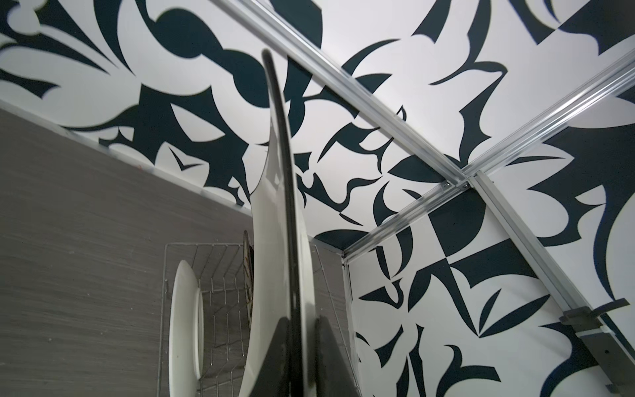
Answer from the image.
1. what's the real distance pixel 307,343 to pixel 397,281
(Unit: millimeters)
Around 633 mm.
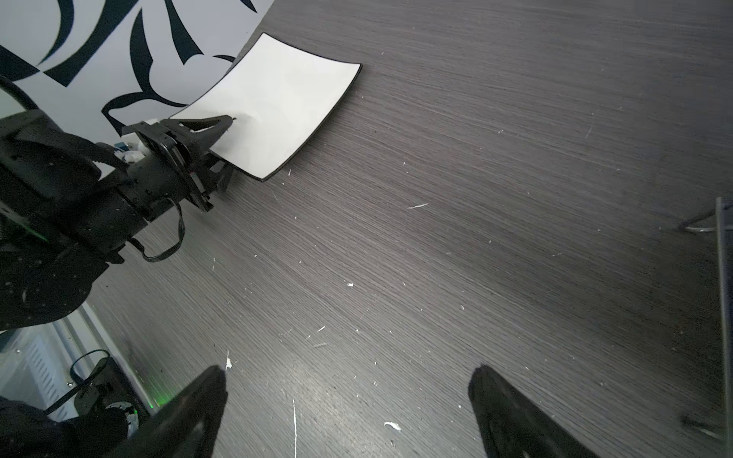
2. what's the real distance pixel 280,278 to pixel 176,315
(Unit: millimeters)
Around 166 mm.
